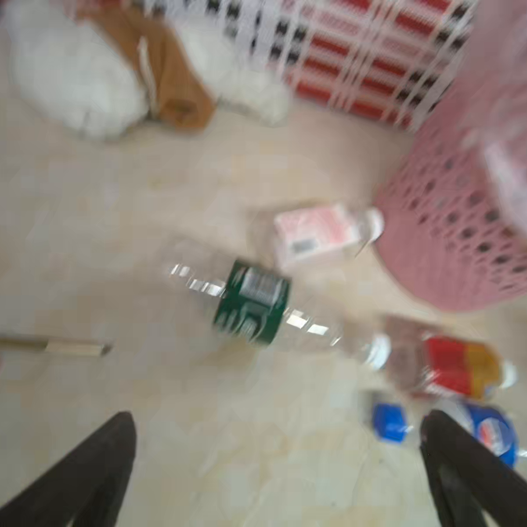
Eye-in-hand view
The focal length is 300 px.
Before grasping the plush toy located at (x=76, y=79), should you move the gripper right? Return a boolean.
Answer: false
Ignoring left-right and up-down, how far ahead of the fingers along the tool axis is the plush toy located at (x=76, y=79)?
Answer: 258 mm
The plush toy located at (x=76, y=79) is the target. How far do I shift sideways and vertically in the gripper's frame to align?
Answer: left 190 mm, up 105 mm
